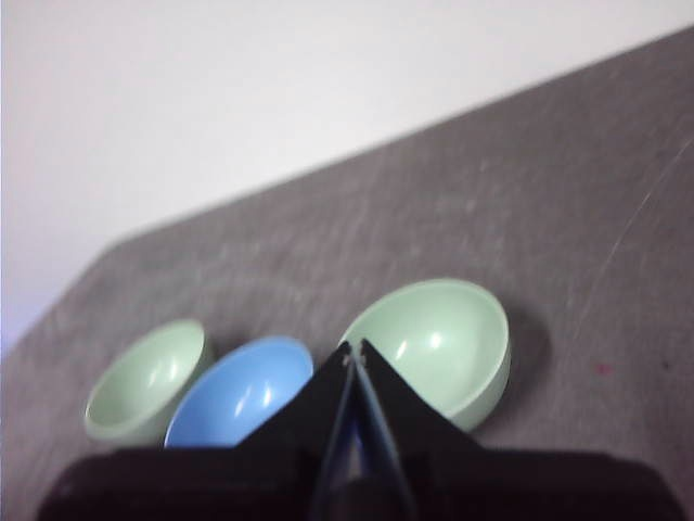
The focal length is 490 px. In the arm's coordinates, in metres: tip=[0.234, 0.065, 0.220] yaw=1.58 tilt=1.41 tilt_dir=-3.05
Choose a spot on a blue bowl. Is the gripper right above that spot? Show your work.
Blue bowl: at (261, 375)
Where the gripper would land: below the image
Error right in the image ~ -0.172 m
Error up in the image ~ 0.225 m
Image right, in the arm's axes = (cos(yaw), sin(yaw)) = (cos(1.58), sin(1.58)) = (-0.009, 1.000)
Image up, in the arm's axes = (-sin(yaw), cos(yaw)) = (-1.000, -0.009)
Move = error right * image right + error up * image up = -0.172 * (-0.009, 1.000) + 0.225 * (-1.000, -0.009) = (-0.223, -0.174) m
New position = tip + move = (0.234, 0.065) + (-0.223, -0.174) = (0.011, -0.109) m
Length of the move = sqrt((-0.223)**2 + (-0.174)**2) = 0.283 m
Lined up (within 0.02 m)? 0.283 >= 0.02, so no
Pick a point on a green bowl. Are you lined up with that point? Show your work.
Green bowl: at (439, 330)
Where the gripper would land: below the image
Error right in the image ~ -0.004 m
Error up in the image ~ 0.214 m
Image right, in the arm's axes = (cos(yaw), sin(yaw)) = (cos(1.58), sin(1.58)) = (-0.009, 1.000)
Image up, in the arm's axes = (-sin(yaw), cos(yaw)) = (-1.000, -0.009)
Move = error right * image right + error up * image up = -0.004 * (-0.009, 1.000) + 0.214 * (-1.000, -0.009) = (-0.214, -0.006) m
New position = tip + move = (0.234, 0.065) + (-0.214, -0.006) = (0.020, 0.059) m
Length of the move = sqrt((-0.214)**2 + (-0.006)**2) = 0.214 m
Lined up (within 0.02 m)? 0.214 >= 0.02, so no
